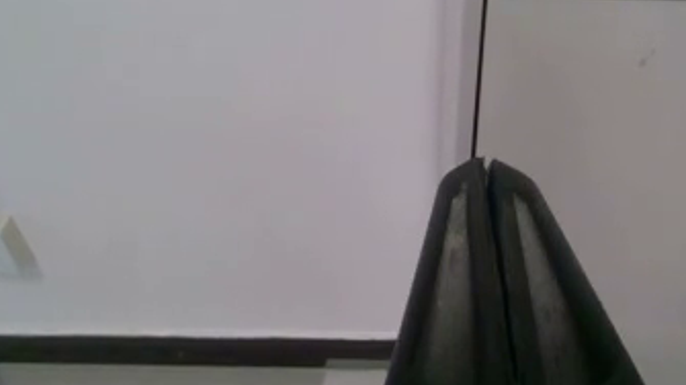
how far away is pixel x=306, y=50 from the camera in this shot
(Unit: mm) Roughly 611 millimetres.
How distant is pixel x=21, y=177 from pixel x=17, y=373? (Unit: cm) Roughly 35.3 centimetres in a straight line.
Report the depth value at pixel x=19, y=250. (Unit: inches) The depth is 31.8 inches.
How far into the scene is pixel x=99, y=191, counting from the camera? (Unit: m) 0.749 metres.
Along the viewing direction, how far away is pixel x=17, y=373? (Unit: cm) The camera is 95.7 centimetres from pixel x=17, y=373.
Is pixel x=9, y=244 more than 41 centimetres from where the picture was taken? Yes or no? Yes.
